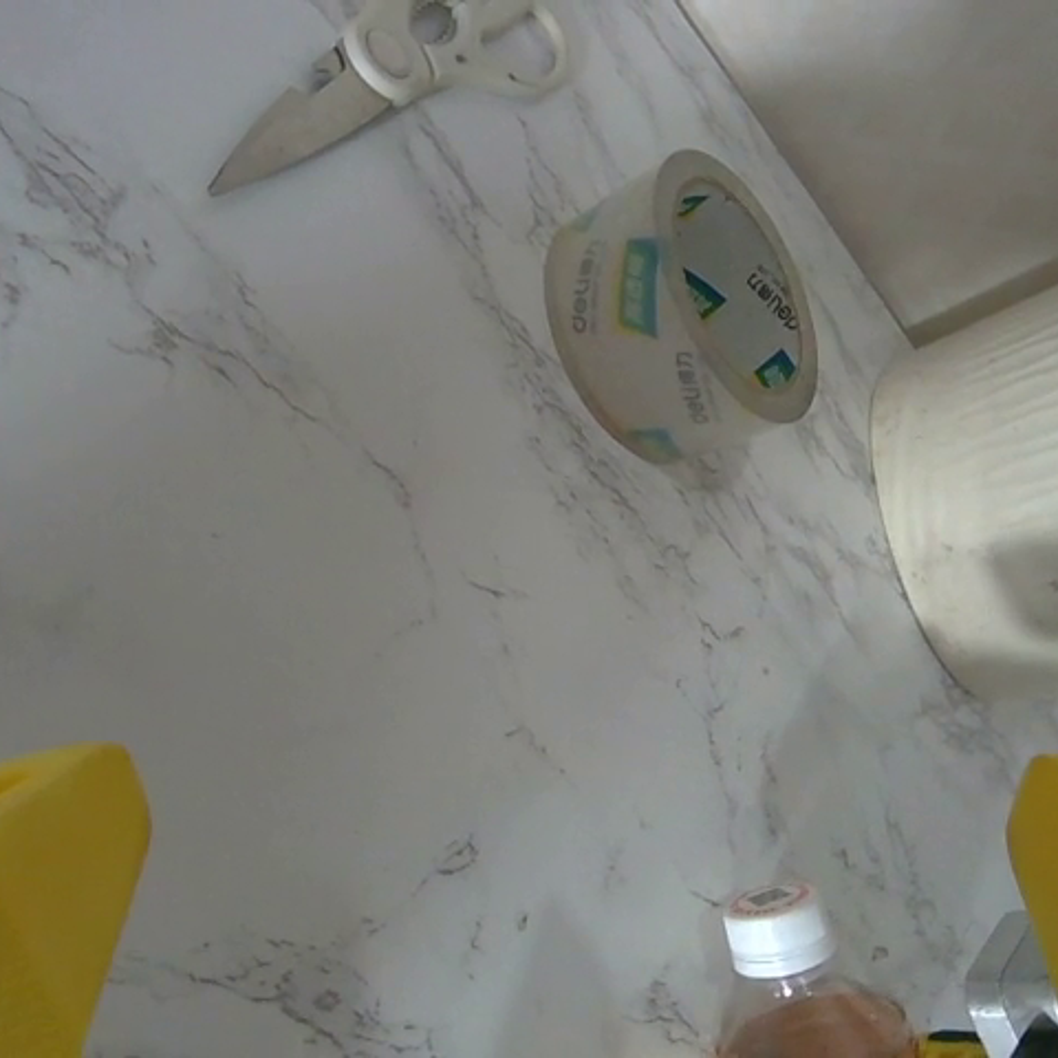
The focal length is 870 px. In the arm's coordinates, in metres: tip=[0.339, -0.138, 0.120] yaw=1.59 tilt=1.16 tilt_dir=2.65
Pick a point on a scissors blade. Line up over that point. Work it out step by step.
Scissors blade: pixel (309, 120)
Where the gripper would land: (149, 829)
Gap right in the picture ≈ 0.002 m
Gap up in the picture ≈ 0.182 m
Picture right, in the arm's axes = (cos(yaw), sin(yaw)) = (cos(1.59), sin(1.59)) = (-0.019, 1.000)
Picture up, in the arm's axes = (-sin(yaw), cos(yaw)) = (-1.000, -0.019)
Move = gap right × picture right + gap up × picture up = 0.002 × (-0.019, 1.000) + 0.182 × (-1.000, -0.019) = (-0.182, -0.001) m
New position = tip + move = (0.339, -0.138) + (-0.182, -0.001) = (0.157, -0.139) m
Distance to move = √((-0.182)² + (-0.001)²) = 0.182 m
Lined up before the move (within 0.02 m)? 0.182 ≥ 0.02, so no
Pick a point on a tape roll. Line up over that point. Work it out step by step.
Tape roll: pixel (675, 296)
Where the gripper would land: (149, 829)
Gap right in the picture ≈ 0.107 m
Gap up in the picture ≈ 0.162 m
Picture right, in the arm's axes = (cos(yaw), sin(yaw)) = (cos(1.59), sin(1.59)) = (-0.019, 1.000)
Picture up, in the arm's axes = (-sin(yaw), cos(yaw)) = (-1.000, -0.019)
Move = gap right × picture right + gap up × picture up = 0.107 × (-0.019, 1.000) + 0.162 × (-1.000, -0.019) = (-0.164, 0.104) m
New position = tip + move = (0.339, -0.138) + (-0.164, 0.104) = (0.175, -0.034) m
Distance to move = √((-0.164)² + 0.104²) = 0.194 m
Lined up before the move (within 0.02 m)? 0.194 ≥ 0.02, so no
